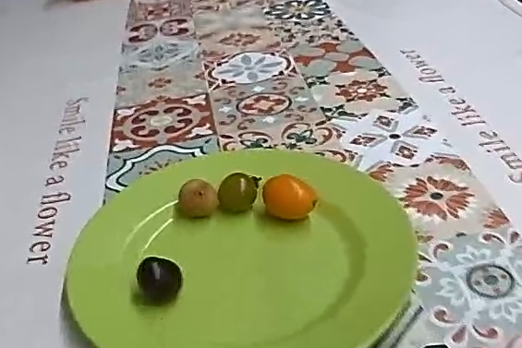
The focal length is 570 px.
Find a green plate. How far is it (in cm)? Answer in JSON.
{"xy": [300, 308], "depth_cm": 32.4}
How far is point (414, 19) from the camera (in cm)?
69.3
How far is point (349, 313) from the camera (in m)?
0.302
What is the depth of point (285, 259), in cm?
36.1
